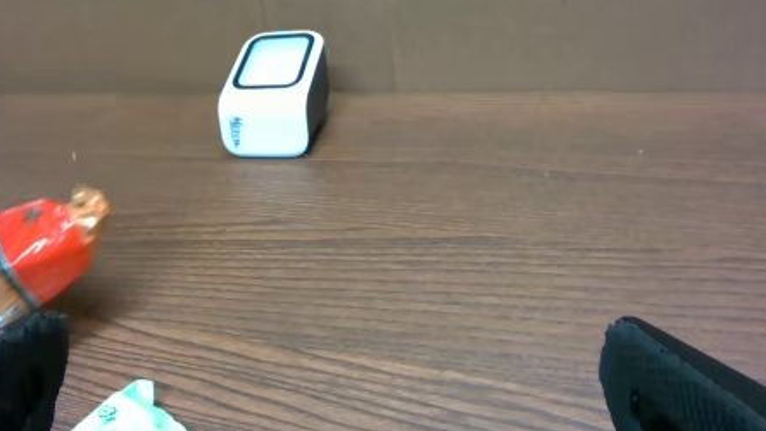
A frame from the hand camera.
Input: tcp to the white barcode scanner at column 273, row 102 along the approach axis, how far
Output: Still 41.4 centimeters.
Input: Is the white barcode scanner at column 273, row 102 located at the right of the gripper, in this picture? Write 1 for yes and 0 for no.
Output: 0
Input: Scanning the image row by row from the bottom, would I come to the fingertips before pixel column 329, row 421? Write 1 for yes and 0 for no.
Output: 0.
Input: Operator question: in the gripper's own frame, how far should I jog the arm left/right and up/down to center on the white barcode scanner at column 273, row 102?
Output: You'd move 5.7 centimeters to the left and 11.2 centimeters down.
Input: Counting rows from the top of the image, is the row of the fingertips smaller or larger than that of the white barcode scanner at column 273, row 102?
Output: The row number is larger for the fingertips.
